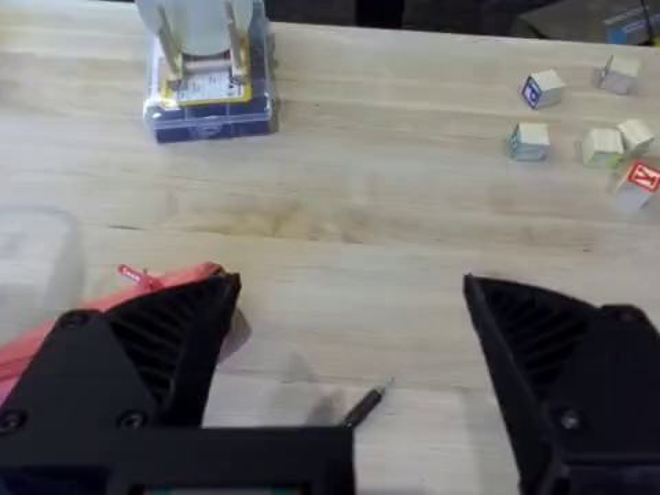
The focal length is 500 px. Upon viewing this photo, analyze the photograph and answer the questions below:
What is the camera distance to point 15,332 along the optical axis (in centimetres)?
46.1

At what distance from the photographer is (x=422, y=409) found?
0.423 m

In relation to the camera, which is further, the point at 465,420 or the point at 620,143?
the point at 620,143

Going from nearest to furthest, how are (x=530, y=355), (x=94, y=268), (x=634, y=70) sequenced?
1. (x=530, y=355)
2. (x=94, y=268)
3. (x=634, y=70)

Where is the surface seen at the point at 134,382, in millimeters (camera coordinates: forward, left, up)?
(119, 46, -32)

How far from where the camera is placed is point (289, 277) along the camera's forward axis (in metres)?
0.482

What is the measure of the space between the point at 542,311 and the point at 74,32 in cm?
69.6

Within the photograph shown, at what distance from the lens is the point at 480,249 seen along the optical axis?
49.3cm

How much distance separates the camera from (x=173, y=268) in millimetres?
487

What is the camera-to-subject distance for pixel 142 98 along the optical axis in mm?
591

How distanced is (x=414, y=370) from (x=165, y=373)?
1.115 ft

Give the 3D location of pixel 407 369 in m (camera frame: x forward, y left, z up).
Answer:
(0.439, -0.068, -0.106)

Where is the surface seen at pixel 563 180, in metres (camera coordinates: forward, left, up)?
(0.530, -0.250, 0.072)

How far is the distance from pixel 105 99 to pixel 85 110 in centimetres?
2.5

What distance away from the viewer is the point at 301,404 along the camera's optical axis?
16.82 inches

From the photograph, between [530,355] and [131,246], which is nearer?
[530,355]

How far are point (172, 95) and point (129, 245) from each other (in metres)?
0.168

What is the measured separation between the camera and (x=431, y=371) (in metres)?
0.438

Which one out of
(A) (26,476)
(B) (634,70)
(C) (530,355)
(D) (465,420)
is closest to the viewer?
(A) (26,476)

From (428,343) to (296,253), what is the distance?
151mm

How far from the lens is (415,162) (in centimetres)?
54.3

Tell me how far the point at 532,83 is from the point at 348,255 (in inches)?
11.70
